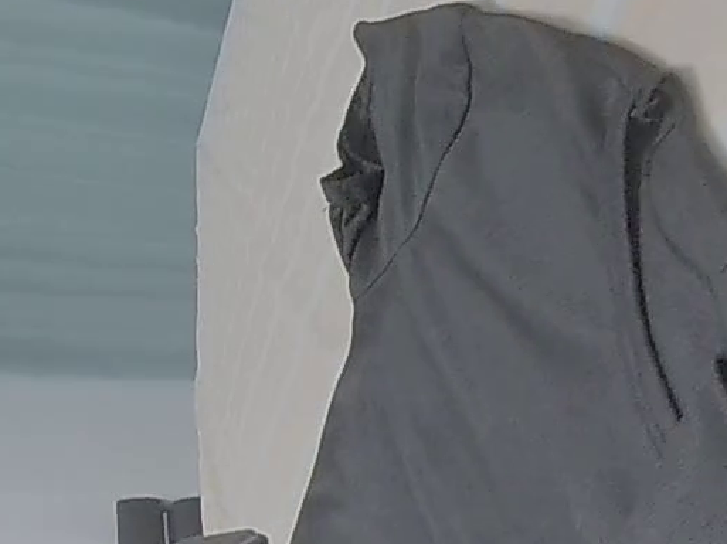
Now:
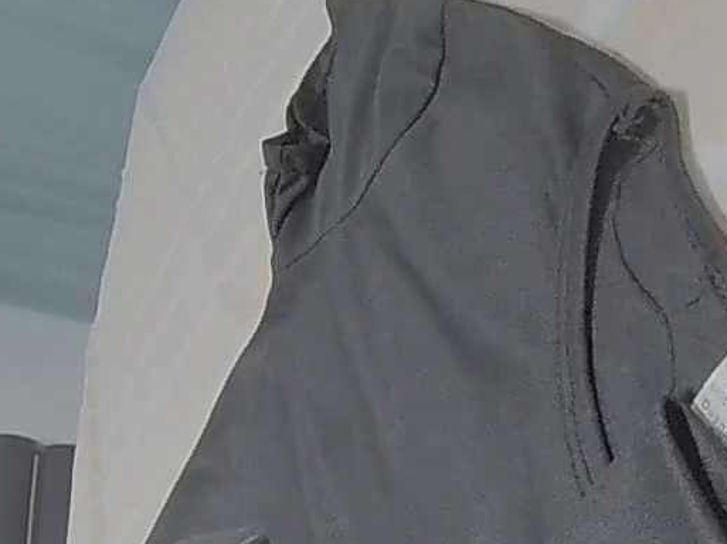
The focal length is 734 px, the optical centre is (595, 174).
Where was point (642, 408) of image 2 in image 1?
[700, 368]
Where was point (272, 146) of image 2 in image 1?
[330, 182]
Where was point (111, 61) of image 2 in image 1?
[166, 125]
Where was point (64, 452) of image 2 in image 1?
[190, 505]
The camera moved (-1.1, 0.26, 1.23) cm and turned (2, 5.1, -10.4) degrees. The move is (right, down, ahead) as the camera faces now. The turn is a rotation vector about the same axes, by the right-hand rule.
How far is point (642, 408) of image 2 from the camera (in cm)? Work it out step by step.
Match in image 1: (700, 368)
Lens distortion: small
Without the rotation = (700, 368) rotated by (-2, -5.1, 10.4) degrees = (596, 404)
Shift in x = 596 - 642 = -46 px
Pixels from centre = 596 - 595 = 1 px
Depth = (focal length · move right - pixels from centre · move ahead) / shift = (734 · (-1.1) - 1 · 1.23) / (-46) = (-807.4 - 1.23) / (-46) = -808.63 / (-46) = 17.6 cm
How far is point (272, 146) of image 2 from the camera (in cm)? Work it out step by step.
Match in image 1: (330, 182)
Lens distortion: too large to triangulate
Estimated depth ≈ 39.3 cm
